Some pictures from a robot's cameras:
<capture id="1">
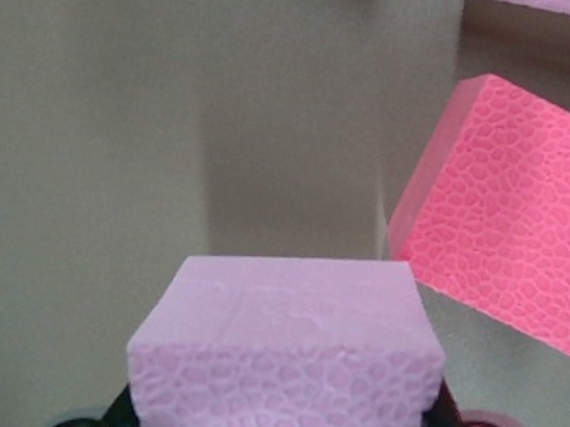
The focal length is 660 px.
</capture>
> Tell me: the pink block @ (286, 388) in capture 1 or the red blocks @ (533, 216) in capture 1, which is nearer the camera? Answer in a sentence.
It looks like the pink block is nearer.
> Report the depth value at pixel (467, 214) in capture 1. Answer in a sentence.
That's 178mm.
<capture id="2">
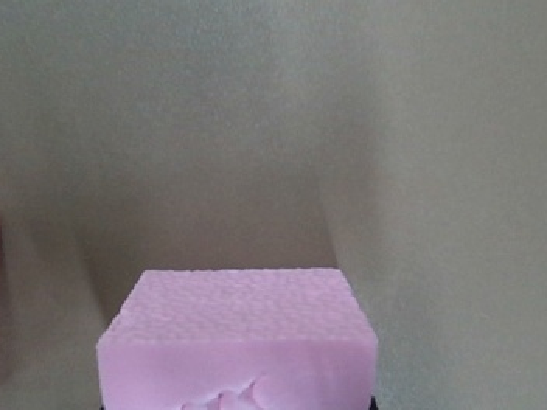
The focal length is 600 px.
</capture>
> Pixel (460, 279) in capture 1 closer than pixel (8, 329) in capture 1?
yes
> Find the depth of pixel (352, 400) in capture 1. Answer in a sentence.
The depth is 130mm.
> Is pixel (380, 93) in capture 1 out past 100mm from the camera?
yes
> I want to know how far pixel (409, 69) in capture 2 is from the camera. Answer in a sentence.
Pixel (409, 69) in capture 2 sits about 177mm away.
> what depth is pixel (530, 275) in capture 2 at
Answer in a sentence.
The depth is 188mm.
